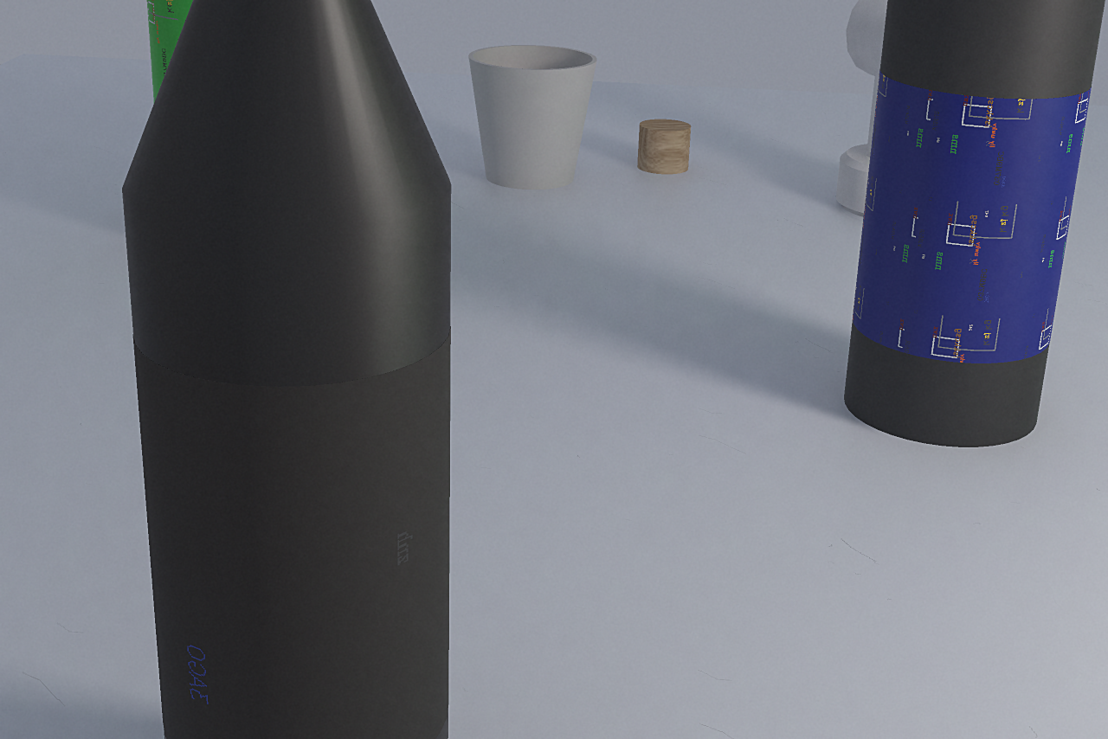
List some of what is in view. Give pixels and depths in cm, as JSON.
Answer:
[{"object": "cylinder", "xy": [664, 146], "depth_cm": 108.9}]

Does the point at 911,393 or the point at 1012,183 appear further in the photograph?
the point at 911,393

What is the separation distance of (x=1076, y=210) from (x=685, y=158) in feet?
0.88

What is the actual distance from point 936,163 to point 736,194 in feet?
1.35

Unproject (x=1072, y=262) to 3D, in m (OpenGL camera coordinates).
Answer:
(0.313, 0.064, -0.936)

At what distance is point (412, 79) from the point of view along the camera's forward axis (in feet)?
4.49

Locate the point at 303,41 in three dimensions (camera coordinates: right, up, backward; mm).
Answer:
(-54, 70, -332)

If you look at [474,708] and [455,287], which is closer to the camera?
[474,708]

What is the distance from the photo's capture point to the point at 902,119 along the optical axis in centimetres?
65.1

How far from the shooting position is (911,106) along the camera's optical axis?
2.118 ft

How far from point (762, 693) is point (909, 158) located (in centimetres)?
25.7

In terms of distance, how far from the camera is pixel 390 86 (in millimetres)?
347

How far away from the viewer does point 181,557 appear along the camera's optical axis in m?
0.37

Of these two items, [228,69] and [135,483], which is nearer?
[228,69]

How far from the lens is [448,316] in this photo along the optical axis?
0.38 metres

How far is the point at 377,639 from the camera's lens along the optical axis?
37.7cm

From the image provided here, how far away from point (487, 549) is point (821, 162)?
63.7 cm

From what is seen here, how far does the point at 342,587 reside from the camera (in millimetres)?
367
